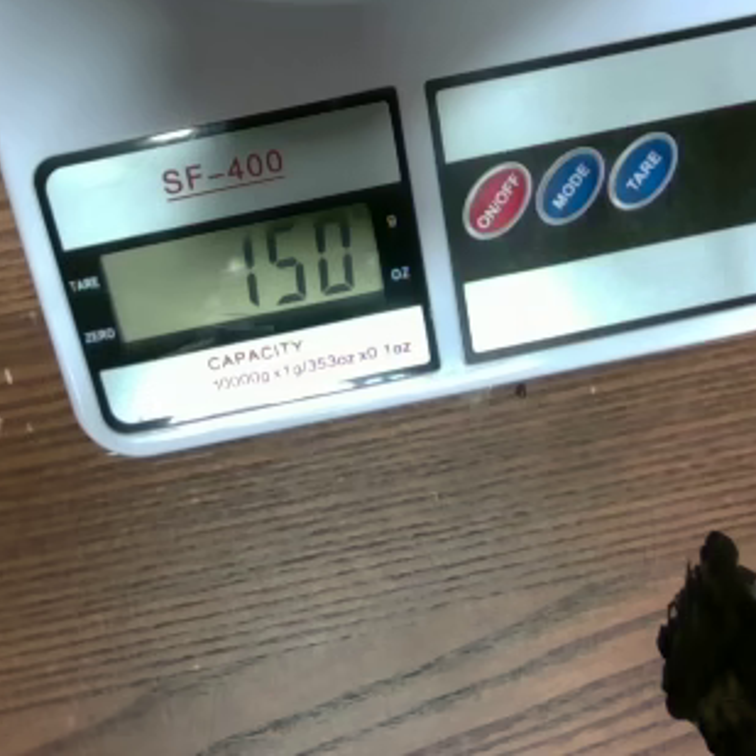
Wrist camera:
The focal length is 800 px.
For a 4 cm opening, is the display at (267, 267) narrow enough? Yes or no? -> yes
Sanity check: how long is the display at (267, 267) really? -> Approximately 5.1 cm.
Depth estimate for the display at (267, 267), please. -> That's 15.4 cm.
